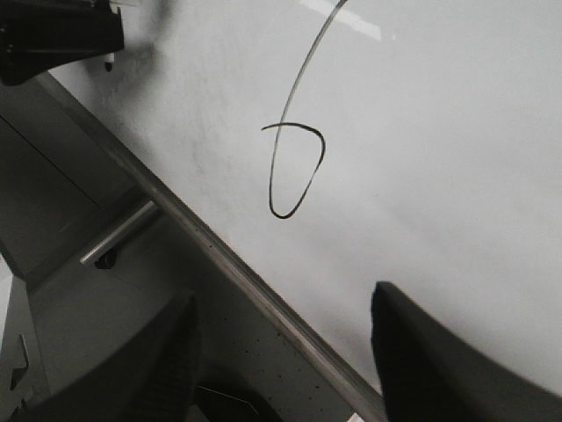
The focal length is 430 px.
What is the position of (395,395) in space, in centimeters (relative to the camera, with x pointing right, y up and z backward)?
(2.5, -4.4, -9.8)

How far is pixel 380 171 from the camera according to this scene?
8.50 inches

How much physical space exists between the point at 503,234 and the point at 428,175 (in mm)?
40

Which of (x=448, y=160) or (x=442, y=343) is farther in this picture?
(x=448, y=160)

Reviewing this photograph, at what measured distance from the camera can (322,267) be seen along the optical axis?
0.832 feet

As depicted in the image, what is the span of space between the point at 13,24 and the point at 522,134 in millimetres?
270

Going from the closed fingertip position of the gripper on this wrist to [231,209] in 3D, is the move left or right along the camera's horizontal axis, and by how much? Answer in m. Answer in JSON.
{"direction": "left", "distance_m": 0.038}

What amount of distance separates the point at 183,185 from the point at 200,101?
69 mm

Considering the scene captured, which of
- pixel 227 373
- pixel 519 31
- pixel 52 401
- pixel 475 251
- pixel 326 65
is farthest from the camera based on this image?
pixel 227 373

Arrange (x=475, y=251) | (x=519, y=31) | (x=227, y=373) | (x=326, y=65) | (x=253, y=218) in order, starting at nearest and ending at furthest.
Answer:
(x=519, y=31) < (x=475, y=251) < (x=326, y=65) < (x=253, y=218) < (x=227, y=373)

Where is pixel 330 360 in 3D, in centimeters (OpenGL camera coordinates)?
(2.8, -9.5, -26.0)

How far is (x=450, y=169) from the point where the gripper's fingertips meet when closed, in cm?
11.4

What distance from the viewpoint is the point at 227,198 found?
302 mm

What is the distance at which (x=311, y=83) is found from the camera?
0.775 feet

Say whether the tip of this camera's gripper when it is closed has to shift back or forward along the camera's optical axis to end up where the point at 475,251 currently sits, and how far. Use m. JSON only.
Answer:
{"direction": "forward", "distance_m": 0.074}

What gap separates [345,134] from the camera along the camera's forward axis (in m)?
0.226

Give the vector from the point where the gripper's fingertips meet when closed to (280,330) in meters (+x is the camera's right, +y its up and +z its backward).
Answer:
(-0.003, -0.051, -0.162)

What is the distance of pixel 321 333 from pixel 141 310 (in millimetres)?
1188

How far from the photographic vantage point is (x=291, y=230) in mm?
265

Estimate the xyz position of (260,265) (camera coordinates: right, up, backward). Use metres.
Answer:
(-0.016, -0.043, -0.291)

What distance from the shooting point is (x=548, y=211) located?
0.555 feet

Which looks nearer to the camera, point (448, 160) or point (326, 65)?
point (448, 160)

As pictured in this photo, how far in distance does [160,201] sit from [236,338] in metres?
0.895

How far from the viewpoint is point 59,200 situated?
1.320m

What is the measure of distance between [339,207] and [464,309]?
8.0 cm

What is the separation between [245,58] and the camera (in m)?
0.267

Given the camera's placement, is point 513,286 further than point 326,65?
No
